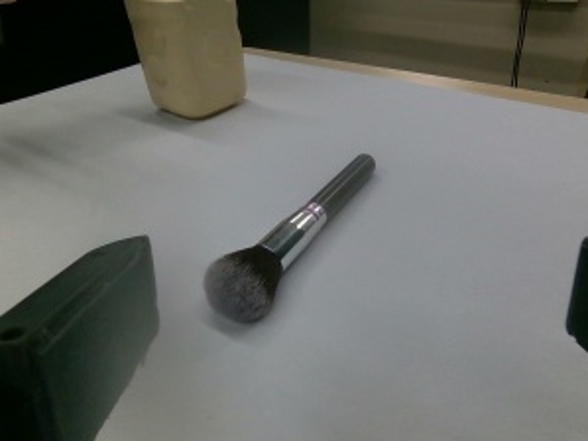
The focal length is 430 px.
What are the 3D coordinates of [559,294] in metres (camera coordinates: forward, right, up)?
(0.202, 0.131, -0.036)

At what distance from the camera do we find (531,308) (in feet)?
0.644

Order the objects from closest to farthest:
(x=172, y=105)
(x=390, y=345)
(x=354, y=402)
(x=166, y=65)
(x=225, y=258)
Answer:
(x=354, y=402)
(x=390, y=345)
(x=225, y=258)
(x=166, y=65)
(x=172, y=105)

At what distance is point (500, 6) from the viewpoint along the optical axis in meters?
1.287

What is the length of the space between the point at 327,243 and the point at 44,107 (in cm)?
41.6

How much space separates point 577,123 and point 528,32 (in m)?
1.151

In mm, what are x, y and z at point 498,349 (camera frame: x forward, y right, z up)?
(181, 90, -56)

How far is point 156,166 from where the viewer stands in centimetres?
35.4

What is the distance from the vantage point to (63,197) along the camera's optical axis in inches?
12.77

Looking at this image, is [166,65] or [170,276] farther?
[166,65]

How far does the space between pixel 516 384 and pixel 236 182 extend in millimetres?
225

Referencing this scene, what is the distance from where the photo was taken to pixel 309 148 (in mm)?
357

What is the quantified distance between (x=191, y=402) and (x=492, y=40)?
4.962ft

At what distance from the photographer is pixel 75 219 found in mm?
299

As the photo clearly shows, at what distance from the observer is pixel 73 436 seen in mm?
63

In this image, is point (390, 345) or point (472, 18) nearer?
point (390, 345)

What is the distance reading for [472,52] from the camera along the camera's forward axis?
1.406m

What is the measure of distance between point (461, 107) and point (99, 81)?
457 millimetres

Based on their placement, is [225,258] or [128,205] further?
[128,205]

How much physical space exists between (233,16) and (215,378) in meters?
0.340

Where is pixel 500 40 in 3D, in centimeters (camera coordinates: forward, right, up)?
(133.2, 66.7, 58.1)

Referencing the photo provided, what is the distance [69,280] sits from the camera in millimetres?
70

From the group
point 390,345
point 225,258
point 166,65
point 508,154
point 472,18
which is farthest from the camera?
point 472,18
